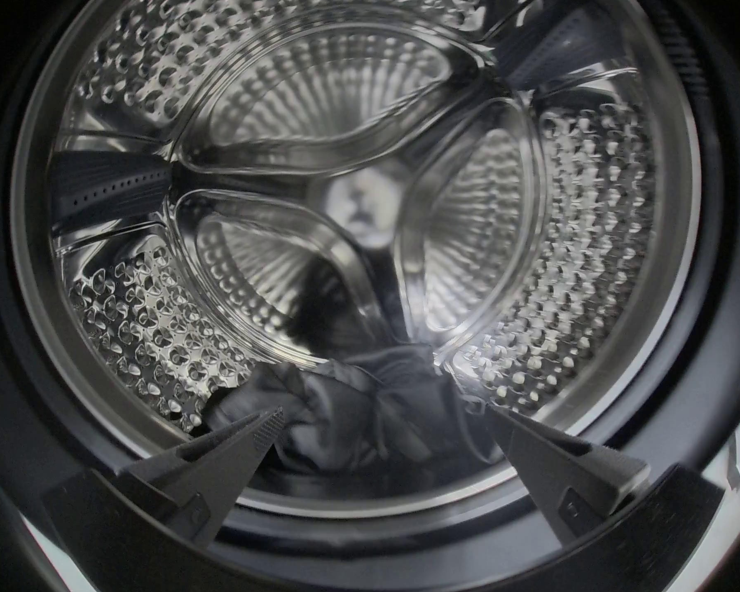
[request] Say the depth of point (416, 466). I need it in cm.
[reply] 13 cm.
[request] What distance separates point (524, 269) from the camera (cm)?
[reply] 25 cm.
[request] Compute the depth of point (407, 202) in camera coordinates. I need it in cm.
[reply] 22 cm.
